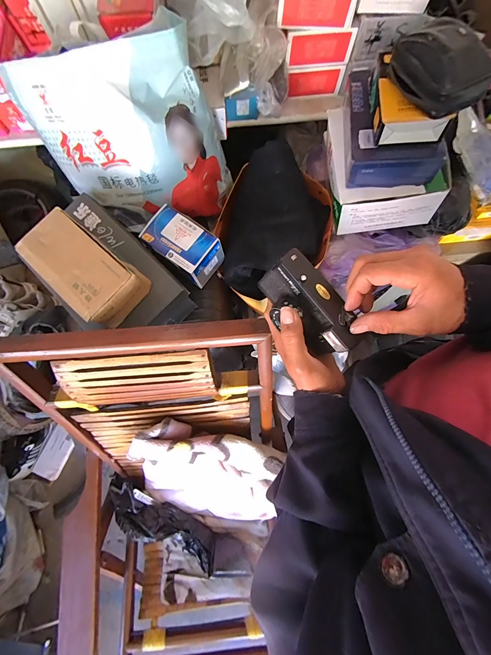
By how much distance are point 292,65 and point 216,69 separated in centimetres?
17.3

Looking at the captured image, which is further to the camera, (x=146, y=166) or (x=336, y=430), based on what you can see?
(x=146, y=166)

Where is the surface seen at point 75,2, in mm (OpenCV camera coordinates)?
(-303, -579, 509)

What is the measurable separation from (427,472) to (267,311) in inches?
9.49

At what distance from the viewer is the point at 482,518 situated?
0.139 metres

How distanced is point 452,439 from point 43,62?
26.56 inches

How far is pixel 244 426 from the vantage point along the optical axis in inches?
26.30

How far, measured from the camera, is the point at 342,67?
63.9 centimetres

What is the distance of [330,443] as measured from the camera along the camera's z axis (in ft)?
0.925

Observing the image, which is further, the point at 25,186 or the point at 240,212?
the point at 25,186

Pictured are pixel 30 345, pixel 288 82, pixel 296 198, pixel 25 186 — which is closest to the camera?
pixel 30 345

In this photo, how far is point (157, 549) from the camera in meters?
0.804

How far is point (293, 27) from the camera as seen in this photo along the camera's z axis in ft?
1.806

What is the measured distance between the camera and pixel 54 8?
51.5cm

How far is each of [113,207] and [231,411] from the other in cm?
50.4

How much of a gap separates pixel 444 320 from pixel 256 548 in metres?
0.813

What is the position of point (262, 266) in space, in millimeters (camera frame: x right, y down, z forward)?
(35, -123, 574)

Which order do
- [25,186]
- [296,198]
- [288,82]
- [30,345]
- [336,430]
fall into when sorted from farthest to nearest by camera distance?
1. [25,186]
2. [288,82]
3. [296,198]
4. [30,345]
5. [336,430]

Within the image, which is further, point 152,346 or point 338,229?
point 338,229

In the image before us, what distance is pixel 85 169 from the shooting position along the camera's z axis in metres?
0.536

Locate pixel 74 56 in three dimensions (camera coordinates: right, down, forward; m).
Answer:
(-0.241, -0.383, 0.404)

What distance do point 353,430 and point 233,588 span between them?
75.3cm

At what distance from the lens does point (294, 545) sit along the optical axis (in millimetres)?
254
